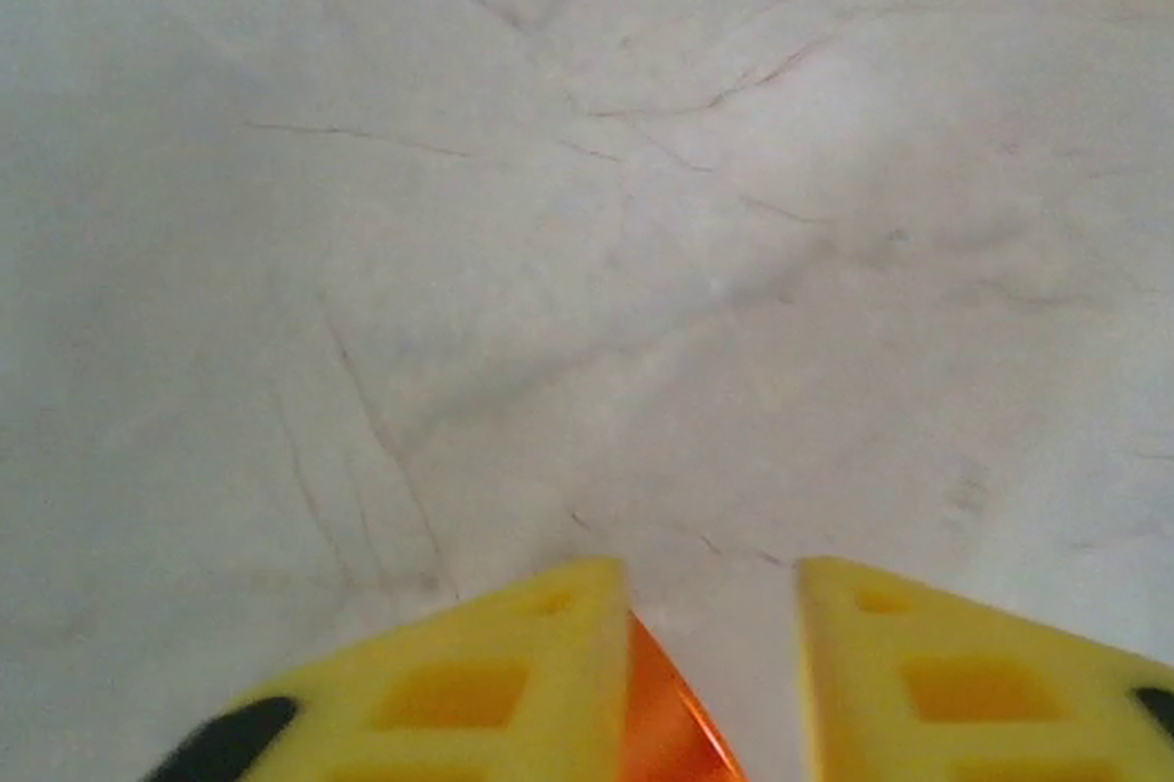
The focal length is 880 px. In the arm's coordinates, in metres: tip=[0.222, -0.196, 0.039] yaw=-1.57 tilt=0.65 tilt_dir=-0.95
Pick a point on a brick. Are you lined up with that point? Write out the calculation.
Brick: at (671, 738)
Going straight down, the gripper lands at: (602, 524)
Error right in the picture ≈ -0.001 m
Error up in the picture ≈ -0.020 m
Picture right, in the arm's axes = (cos(yaw), sin(yaw)) = (cos(-1.57), sin(-1.57)) = (0.001, -1.000)
Picture up, in the arm's axes = (-sin(yaw), cos(yaw)) = (1.000, 0.001)
Move = error right * picture right + error up * picture up = -0.001 * (0.001, -1.000) + (-0.020) * (1.000, 0.001) = (-0.020, 0.001) m
Target = tip + move = (0.222, -0.196) + (-0.020, 0.001) = (0.202, -0.195) m
Distance to move = sqrt((-0.020)^2 + 0.001^2) = 0.02002 m
Lined up (within 0.02 m)? 0.02002 >= 0.02, so no
